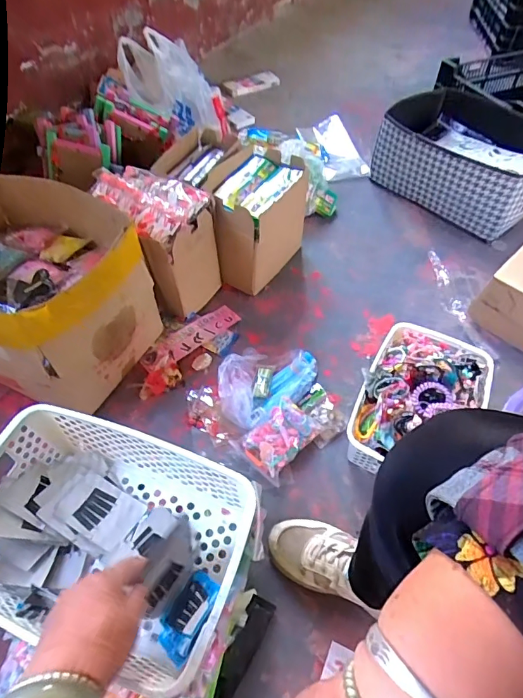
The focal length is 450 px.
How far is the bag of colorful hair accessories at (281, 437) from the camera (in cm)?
80.2
